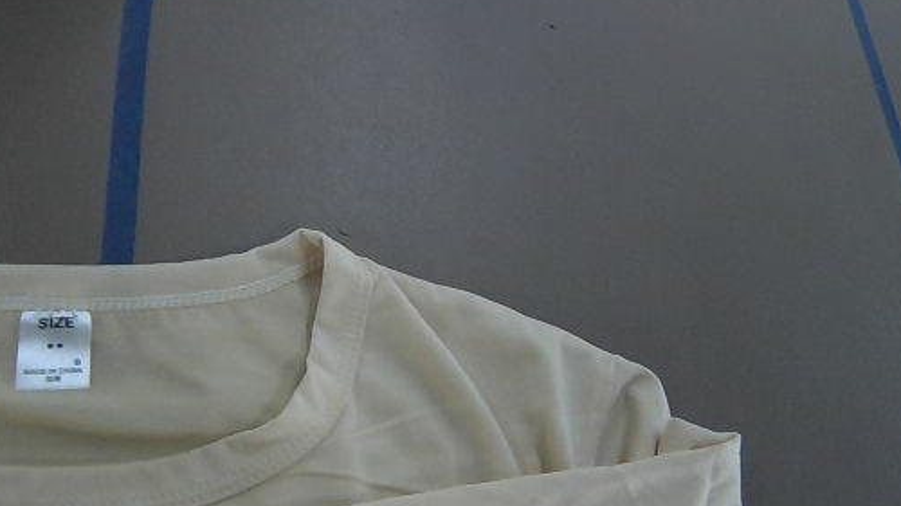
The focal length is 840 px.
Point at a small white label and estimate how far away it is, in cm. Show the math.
Pixel: (53, 362)
Edges: (53, 310), (53, 389)
Size in pixels = 389 - 310 = 79 px
Physical size ≈ 2.5 cm
Distance = focal length · physical size / size in pixels = 840 · 2.5 / 79 = 26.6 cm
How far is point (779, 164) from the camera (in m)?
0.427
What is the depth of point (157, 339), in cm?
27.5
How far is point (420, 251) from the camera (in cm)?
32.9
